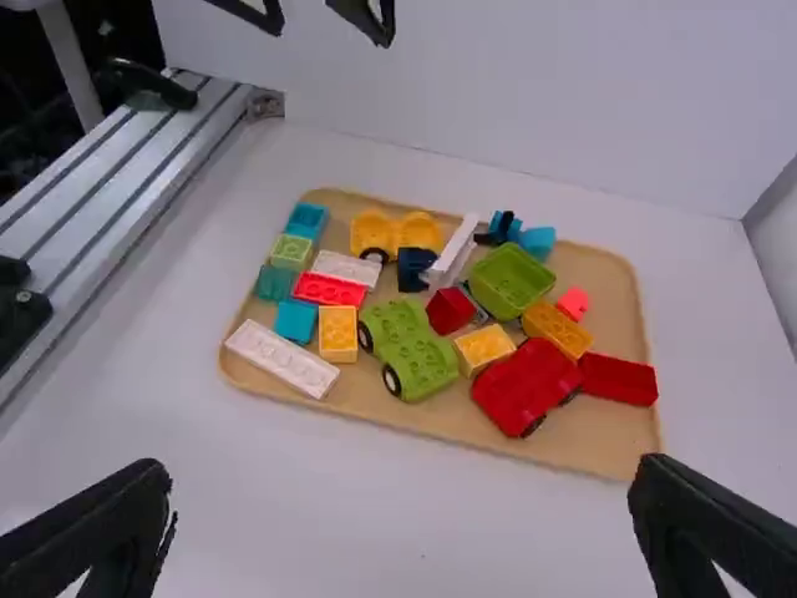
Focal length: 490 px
Measured along the camera's axes, the move that sends the studded yellow block at pixel [336, 318] to where the white block at pixel [303, 370] is comes to 0.024 metres left, 0.043 metres down and 0.027 metres back.
Going from the green car at pixel [394, 330] to the studded yellow block at pixel [336, 318] in camera left/right, up/down and forward/back terms: 0.050 metres left, 0.011 metres up and 0.003 metres forward.
